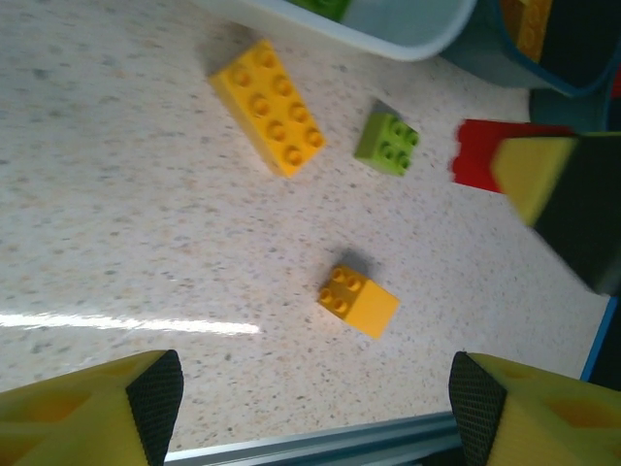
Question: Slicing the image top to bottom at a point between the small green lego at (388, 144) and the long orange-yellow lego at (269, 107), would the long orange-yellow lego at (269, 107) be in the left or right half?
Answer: left

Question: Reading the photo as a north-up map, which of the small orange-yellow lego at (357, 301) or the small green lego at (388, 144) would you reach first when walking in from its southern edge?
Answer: the small orange-yellow lego

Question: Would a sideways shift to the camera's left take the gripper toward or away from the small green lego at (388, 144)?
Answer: away from

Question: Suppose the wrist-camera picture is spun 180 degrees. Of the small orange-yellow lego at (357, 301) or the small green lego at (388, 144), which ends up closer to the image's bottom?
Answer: the small green lego

